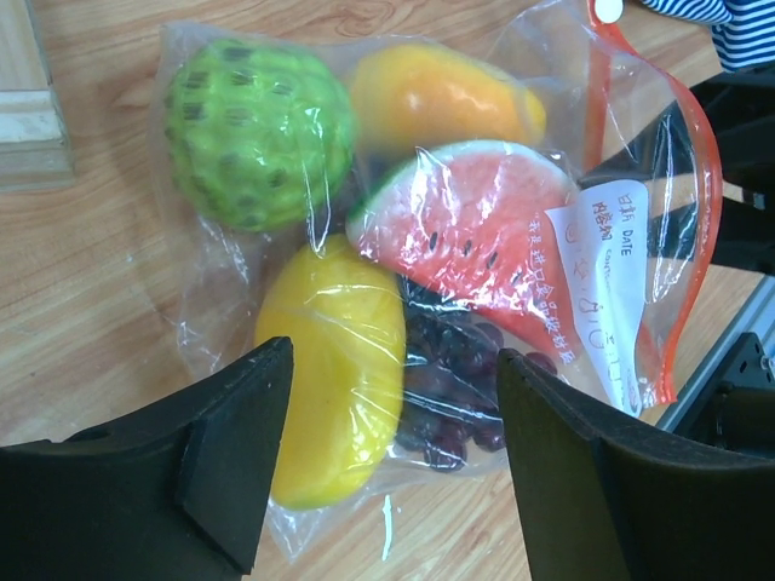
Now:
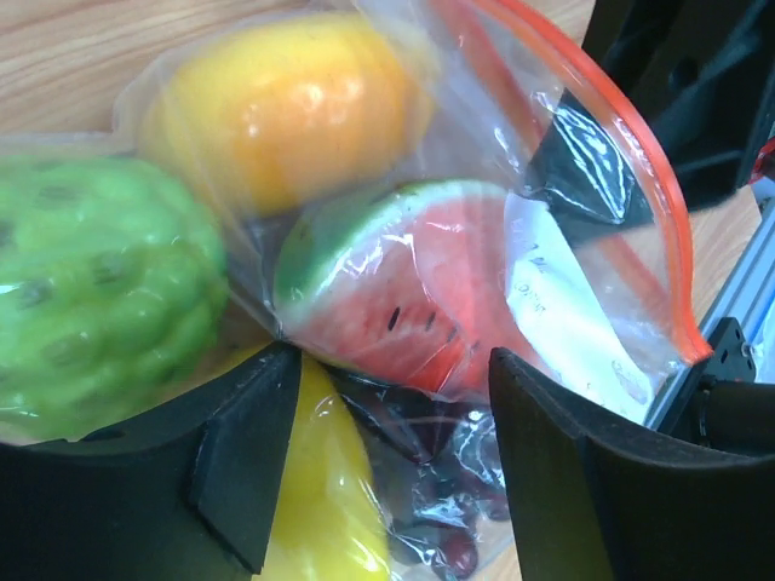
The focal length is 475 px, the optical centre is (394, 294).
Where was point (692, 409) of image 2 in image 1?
[709, 411]
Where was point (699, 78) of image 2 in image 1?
moved
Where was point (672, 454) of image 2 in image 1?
on the gripper
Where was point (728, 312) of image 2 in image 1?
[749, 328]
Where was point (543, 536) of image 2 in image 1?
on the gripper
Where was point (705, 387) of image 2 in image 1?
[723, 391]
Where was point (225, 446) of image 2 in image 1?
on the gripper
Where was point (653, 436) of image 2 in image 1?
on the gripper
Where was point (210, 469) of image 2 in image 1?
on the gripper
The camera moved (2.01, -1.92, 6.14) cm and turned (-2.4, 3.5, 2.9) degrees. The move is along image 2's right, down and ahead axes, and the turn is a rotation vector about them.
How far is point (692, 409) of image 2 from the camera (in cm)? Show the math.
In image 1: (709, 411)
Lens distortion: small
Corrected for the turn = (709, 411) rotated by (2.4, -3.5, -2.9) degrees = (671, 372)
Parallax in y = 372 − 409 = -37 px
Pixels from centre = 372 − 294 = 78 px
Depth = (focal length × move down − pixels from centre × move ahead) / parallax = (475 × (-1.92) − 78 × 6.14) / (-37) = (-912 − 478.92) / (-37) = -1390.92 / (-37) = 37.6 cm
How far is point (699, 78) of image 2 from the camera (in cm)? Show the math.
In image 1: it moved, so can't triangulate
Depth by eye ≈ 13.4 cm
